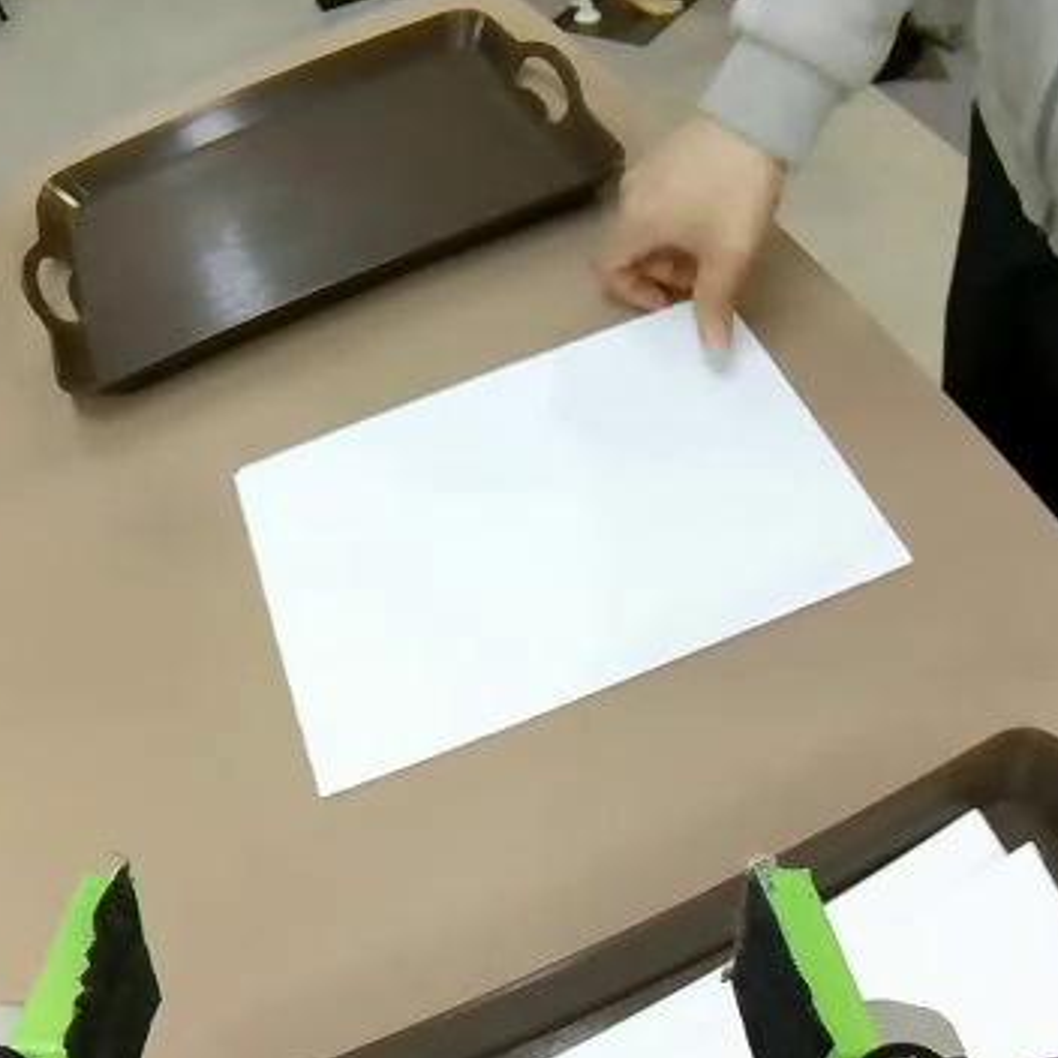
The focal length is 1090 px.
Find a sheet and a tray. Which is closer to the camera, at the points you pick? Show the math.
Sheet: at (617, 503), depth ≈ 53.7 cm
Tray: at (395, 151), depth ≈ 74.5 cm
Comparison: 53.7 < 74.5
Answer: sheet
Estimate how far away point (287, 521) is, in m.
0.578
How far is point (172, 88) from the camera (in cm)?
272.4
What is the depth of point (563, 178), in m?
0.682
